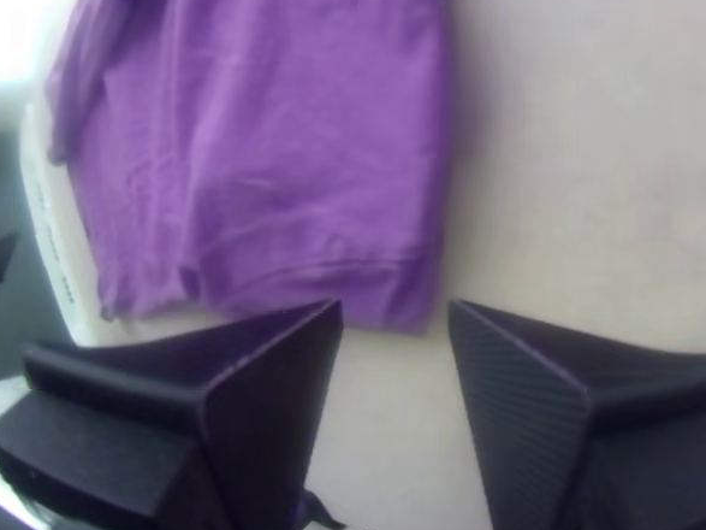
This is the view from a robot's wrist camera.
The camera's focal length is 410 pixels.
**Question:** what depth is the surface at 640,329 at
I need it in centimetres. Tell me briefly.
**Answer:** About 11.2 cm.

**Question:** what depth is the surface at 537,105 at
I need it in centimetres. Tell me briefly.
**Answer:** About 10.8 cm.

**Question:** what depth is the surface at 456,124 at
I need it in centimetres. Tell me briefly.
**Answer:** About 12.7 cm.

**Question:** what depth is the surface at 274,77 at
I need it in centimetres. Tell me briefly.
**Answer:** About 14.0 cm.

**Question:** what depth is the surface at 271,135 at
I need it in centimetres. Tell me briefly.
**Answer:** About 14.4 cm.

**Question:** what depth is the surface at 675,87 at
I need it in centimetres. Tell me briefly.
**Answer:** About 8.0 cm.

